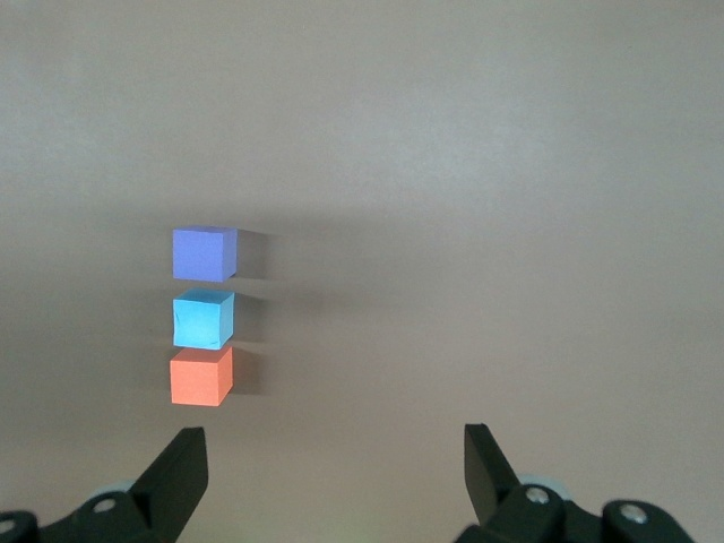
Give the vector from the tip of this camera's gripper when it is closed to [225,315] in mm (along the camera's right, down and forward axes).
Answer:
(-169, -6, 400)

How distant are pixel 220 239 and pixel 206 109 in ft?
0.56

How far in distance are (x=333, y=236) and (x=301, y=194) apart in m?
0.07

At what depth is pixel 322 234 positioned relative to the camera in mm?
576

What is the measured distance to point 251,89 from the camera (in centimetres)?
53.9

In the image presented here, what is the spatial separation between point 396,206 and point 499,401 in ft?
1.02

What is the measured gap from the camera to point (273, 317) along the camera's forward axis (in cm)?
60.3

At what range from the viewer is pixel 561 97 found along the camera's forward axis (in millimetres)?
529

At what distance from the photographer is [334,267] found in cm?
58.5

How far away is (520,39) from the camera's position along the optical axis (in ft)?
1.70

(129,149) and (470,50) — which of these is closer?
(470,50)

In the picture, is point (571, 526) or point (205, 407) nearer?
point (571, 526)

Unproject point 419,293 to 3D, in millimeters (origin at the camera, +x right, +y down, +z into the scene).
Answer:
(73, 27, 589)

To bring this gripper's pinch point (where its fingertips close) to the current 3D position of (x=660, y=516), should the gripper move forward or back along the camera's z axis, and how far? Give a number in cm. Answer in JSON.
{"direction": "back", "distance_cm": 7.0}

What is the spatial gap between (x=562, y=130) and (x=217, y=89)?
43.0 cm

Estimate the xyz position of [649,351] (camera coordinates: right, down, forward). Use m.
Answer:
(0.391, 0.107, 0.596)

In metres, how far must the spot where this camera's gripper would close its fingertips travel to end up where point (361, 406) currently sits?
0.48

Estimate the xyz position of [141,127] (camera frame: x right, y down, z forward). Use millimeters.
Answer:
(-283, -186, 552)

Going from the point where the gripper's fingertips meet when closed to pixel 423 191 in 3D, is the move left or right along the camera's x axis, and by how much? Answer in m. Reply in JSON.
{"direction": "right", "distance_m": 0.086}

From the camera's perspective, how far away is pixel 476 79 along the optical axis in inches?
20.79

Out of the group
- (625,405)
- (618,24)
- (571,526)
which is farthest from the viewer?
(625,405)

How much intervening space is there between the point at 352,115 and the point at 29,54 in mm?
406

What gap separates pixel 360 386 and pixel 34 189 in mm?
511

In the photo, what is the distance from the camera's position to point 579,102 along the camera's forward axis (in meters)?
0.53

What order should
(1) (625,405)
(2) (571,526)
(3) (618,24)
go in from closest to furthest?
(2) (571,526) < (3) (618,24) < (1) (625,405)

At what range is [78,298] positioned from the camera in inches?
23.84

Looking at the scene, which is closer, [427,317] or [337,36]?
[337,36]
